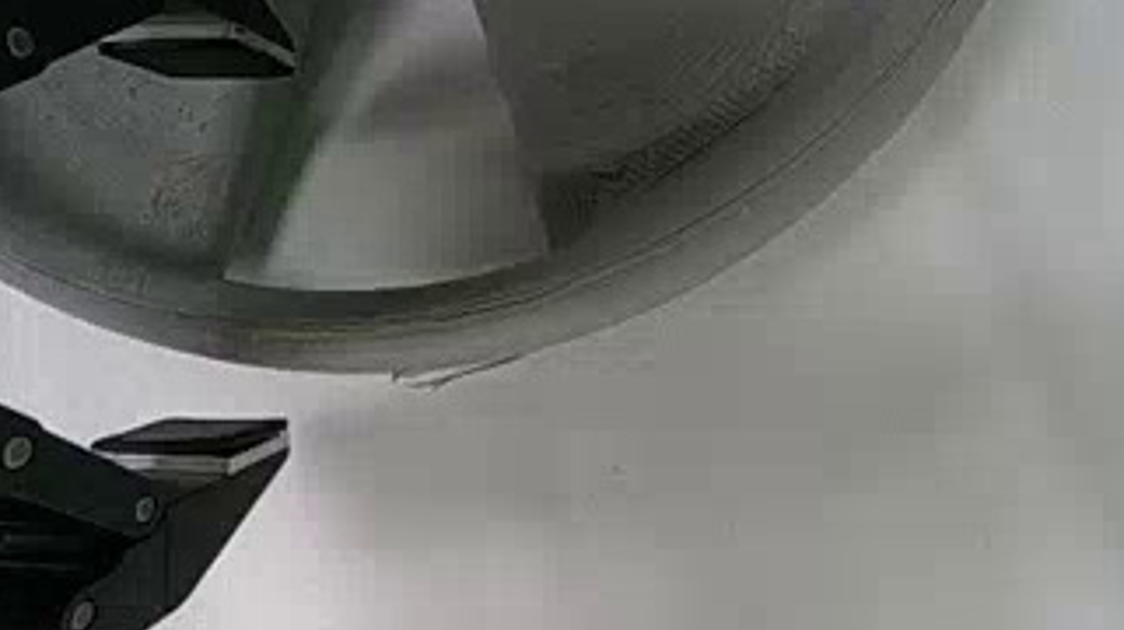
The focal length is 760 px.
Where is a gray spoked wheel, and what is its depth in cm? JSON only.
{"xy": [709, 75], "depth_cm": 16.7}
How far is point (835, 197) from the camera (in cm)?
18.4
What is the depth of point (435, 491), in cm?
18.0
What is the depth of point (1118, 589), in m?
0.17
